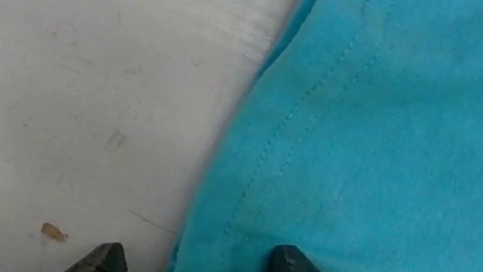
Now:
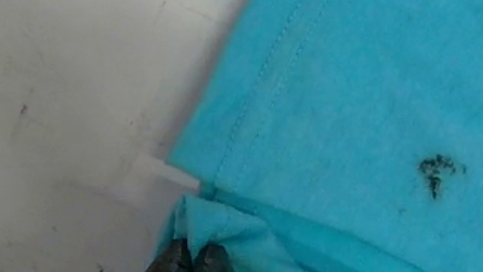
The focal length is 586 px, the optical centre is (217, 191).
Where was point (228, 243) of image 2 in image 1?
moved
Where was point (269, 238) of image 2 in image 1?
moved
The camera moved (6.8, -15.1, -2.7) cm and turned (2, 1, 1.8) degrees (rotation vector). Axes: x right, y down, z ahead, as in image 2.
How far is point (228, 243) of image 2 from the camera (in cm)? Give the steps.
Match in image 1: it moved, so can't triangulate
Depth by eye ≈ 15.5 cm
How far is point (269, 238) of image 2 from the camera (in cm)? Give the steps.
Match in image 1: it moved, so can't triangulate
Depth by eye ≈ 15.9 cm
